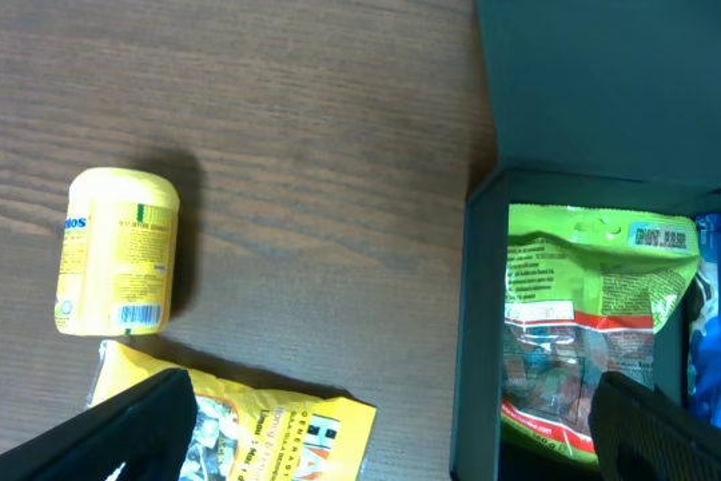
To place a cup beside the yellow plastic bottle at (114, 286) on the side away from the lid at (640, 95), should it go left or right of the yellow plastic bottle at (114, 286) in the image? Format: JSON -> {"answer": "left"}
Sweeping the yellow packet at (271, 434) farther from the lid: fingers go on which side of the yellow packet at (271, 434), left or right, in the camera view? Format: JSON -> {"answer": "right"}
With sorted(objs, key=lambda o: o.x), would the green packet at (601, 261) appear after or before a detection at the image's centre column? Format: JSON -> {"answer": "after"}
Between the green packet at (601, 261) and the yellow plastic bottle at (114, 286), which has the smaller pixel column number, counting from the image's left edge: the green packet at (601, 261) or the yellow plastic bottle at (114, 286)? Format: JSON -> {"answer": "the yellow plastic bottle"}
